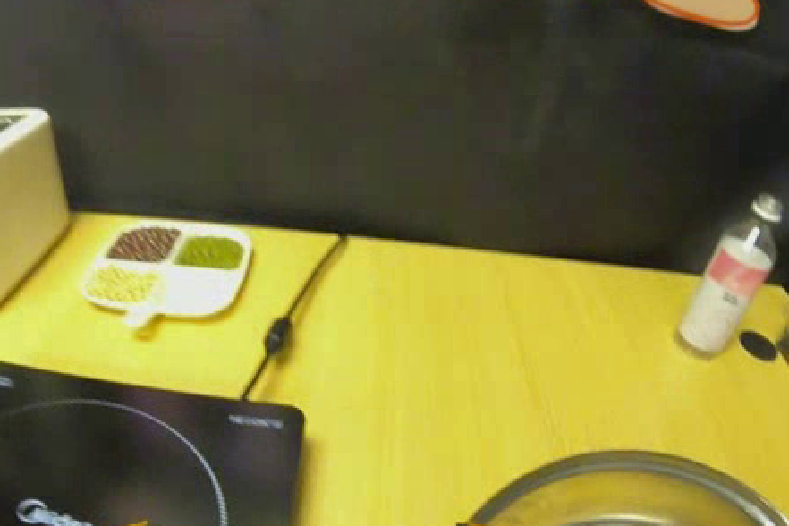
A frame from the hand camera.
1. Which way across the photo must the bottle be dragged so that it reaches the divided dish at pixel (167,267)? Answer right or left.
left
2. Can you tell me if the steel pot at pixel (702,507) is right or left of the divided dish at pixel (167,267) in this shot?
right
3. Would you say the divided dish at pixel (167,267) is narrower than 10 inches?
yes
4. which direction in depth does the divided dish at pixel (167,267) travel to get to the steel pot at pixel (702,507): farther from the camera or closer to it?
closer
